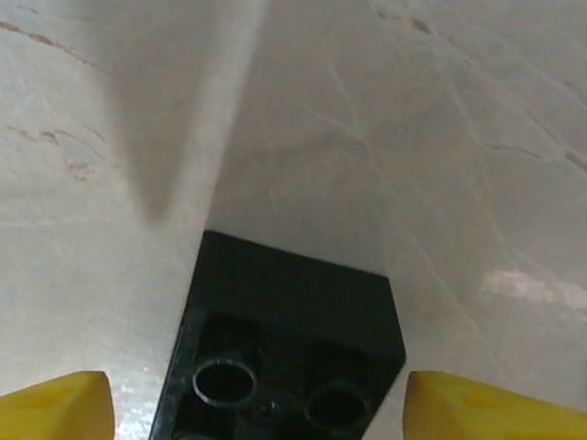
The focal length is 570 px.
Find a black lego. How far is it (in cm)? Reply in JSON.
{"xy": [284, 367], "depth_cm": 7.9}
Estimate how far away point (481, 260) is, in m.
0.092
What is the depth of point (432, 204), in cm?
8.8
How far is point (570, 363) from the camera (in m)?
0.101
